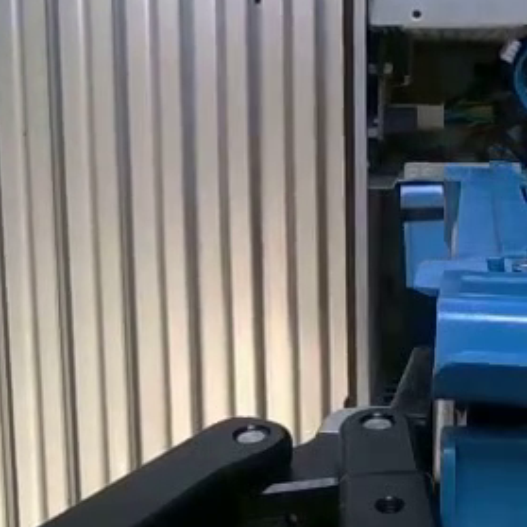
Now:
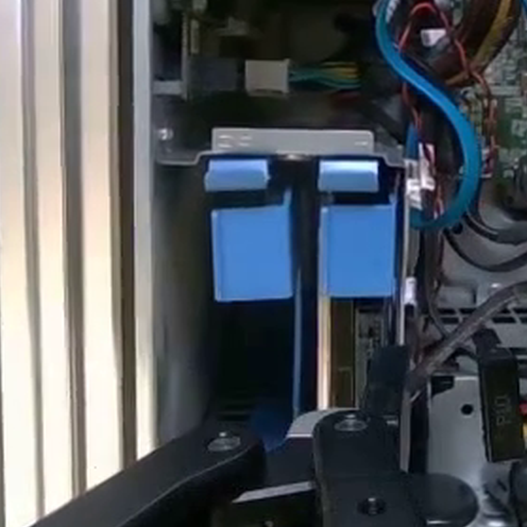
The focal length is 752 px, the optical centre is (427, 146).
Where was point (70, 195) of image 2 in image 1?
[256, 206]
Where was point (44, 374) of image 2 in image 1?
[237, 350]
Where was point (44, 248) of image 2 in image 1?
[236, 249]
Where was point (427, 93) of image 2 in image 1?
out of view
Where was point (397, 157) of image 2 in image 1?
out of view
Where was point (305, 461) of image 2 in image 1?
on the gripper
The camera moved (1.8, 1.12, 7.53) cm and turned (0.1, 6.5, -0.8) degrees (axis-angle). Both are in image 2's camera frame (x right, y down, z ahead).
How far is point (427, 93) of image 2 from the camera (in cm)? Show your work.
Same point in image 1: out of view, so can't triangulate
Depth ≈ 24.3 cm
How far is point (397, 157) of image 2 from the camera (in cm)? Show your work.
Same point in image 1: out of view, so can't triangulate
Depth ≈ 21.5 cm
